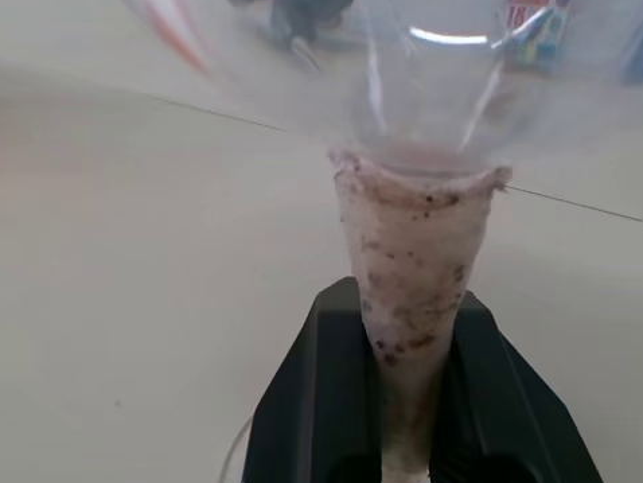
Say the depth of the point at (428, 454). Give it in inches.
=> around 2.9 in
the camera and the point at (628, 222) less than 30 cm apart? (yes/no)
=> yes
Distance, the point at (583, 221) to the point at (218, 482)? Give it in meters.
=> around 0.125 m
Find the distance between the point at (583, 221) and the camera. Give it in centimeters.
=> around 15.8 cm
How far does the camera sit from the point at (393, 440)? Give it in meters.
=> around 0.072 m
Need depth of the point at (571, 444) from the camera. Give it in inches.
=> around 2.3 in
